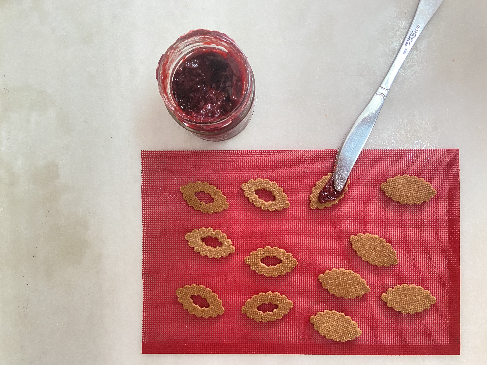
wondering how long the red silicone baking mat is
Roughly is fine.

30 cm

